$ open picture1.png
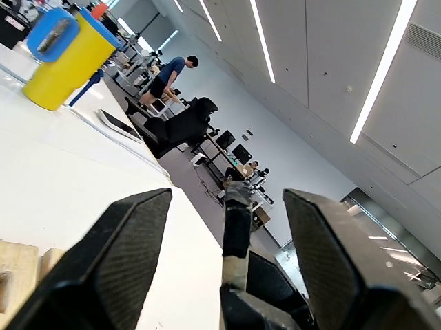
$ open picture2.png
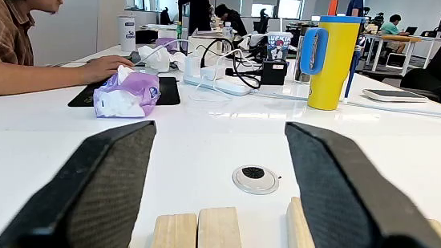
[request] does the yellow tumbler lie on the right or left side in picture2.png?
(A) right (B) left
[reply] (A) right
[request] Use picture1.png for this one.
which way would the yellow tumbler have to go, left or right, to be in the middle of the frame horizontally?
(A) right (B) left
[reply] (A) right
